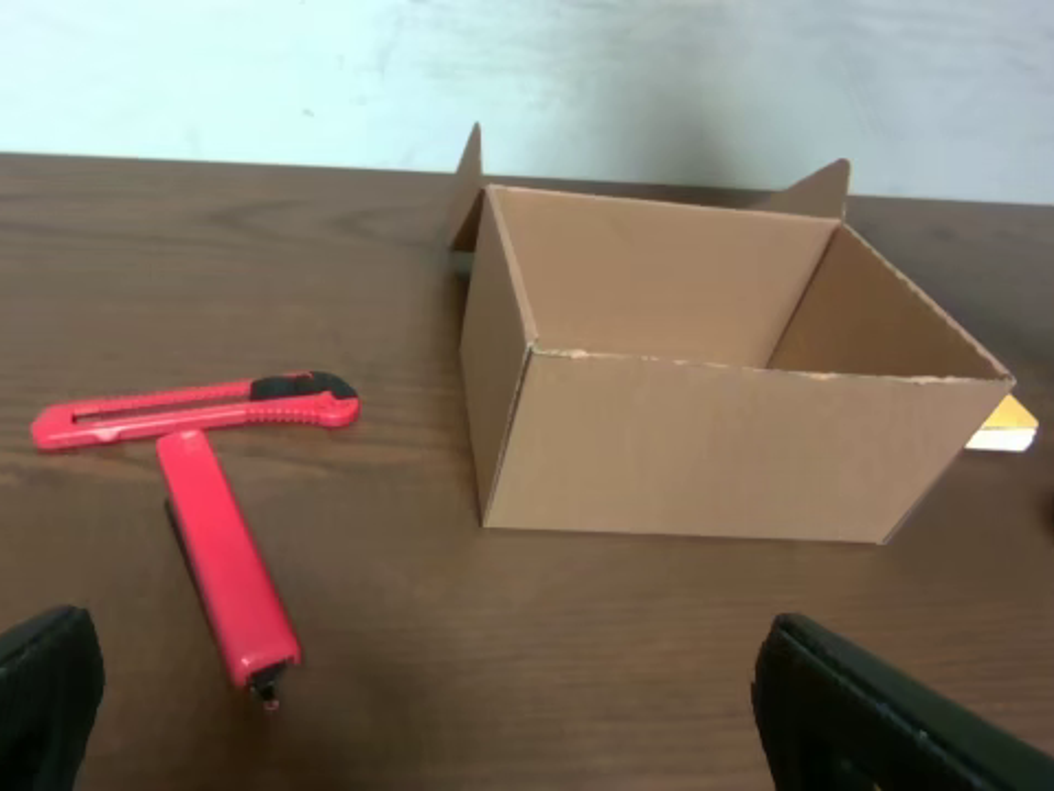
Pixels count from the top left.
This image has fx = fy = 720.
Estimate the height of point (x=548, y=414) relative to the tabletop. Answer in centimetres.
It's 6.9 centimeters up.
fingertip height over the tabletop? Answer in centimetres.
The drop is 15.2 centimeters.
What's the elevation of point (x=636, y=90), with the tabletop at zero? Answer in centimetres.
Its height is 7.7 centimeters.
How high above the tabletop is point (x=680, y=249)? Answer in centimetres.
Its height is 7.7 centimeters.
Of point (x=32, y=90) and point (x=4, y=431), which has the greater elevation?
Point (x=32, y=90) is higher.
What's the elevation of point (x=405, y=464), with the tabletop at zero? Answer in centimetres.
It's 0.0 centimeters up.
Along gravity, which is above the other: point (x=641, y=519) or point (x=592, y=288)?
Point (x=592, y=288) is higher.
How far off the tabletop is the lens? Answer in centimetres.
It's 23.9 centimeters up.
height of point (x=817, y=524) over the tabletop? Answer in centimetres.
Its height is 2.1 centimeters.
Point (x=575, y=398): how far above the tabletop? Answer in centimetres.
It's 7.8 centimeters up.
